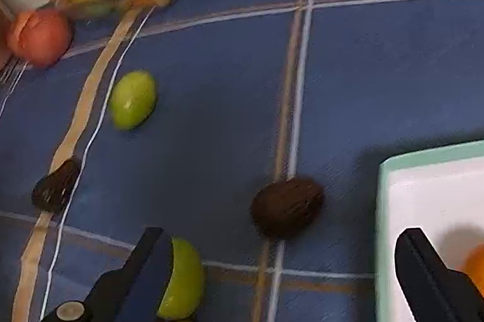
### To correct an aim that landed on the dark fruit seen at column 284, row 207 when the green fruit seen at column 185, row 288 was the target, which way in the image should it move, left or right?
left

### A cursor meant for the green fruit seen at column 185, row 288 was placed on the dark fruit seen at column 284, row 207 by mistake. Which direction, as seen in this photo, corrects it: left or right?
left

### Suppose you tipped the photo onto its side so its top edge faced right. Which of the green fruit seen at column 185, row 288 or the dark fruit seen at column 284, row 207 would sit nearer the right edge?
the dark fruit

